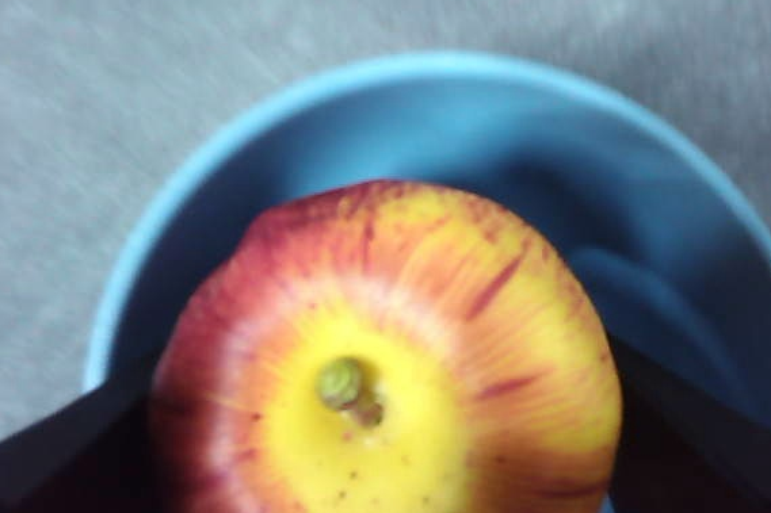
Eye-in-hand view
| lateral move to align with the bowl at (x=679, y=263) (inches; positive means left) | -2.1 |
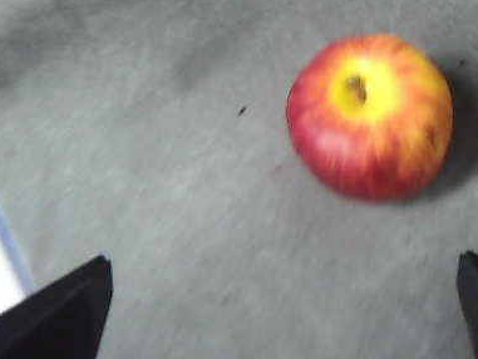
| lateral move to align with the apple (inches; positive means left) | -1.3 |
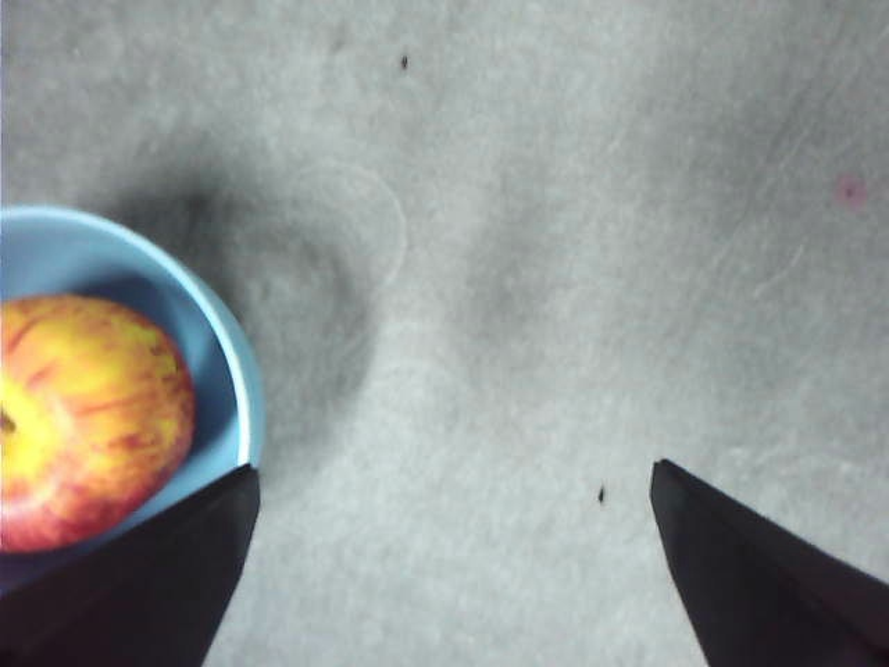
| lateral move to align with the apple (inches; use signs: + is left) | 3.7 |
